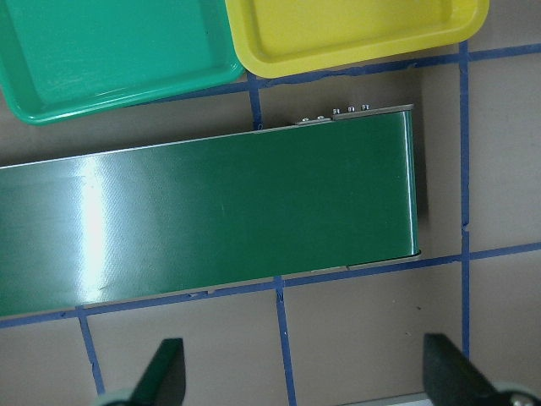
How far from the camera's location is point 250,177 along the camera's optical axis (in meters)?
0.381

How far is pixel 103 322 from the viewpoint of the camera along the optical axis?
485 millimetres

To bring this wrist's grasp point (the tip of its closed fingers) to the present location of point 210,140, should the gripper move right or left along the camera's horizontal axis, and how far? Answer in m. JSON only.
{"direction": "left", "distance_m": 0.070}

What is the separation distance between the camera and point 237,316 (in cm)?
49.3

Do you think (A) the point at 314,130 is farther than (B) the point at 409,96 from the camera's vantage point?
No

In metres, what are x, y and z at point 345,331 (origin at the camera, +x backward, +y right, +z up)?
(-0.508, 0.094, -0.166)

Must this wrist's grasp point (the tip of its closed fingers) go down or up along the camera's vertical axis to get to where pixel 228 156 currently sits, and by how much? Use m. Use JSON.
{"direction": "up", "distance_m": 0.102}

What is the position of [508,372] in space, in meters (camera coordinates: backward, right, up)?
(-0.539, 0.326, -0.234)

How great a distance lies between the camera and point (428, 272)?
494 mm

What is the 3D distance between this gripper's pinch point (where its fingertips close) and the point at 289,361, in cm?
38.4

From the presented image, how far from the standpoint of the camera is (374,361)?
0.521m

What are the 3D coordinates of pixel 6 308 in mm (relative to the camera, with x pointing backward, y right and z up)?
(-402, -273, -108)

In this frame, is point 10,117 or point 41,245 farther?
point 10,117

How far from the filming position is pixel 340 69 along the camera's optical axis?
427 millimetres

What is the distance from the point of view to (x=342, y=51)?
0.395m

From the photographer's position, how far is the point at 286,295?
1.608ft

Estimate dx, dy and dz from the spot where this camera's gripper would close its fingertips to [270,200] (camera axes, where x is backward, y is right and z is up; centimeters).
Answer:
(-22.8, -1.3, 6.0)

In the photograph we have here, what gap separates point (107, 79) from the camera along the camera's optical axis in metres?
0.415

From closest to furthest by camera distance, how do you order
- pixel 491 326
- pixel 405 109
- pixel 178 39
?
pixel 405 109 < pixel 178 39 < pixel 491 326

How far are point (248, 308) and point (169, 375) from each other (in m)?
0.375

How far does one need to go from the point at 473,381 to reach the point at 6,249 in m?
0.423

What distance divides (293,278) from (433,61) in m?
0.296

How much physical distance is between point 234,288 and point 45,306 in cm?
20.4

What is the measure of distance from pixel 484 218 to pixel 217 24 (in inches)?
15.10

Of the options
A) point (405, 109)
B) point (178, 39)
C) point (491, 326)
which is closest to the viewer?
point (405, 109)

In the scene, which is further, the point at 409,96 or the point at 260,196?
the point at 409,96

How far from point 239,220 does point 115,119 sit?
0.590 ft
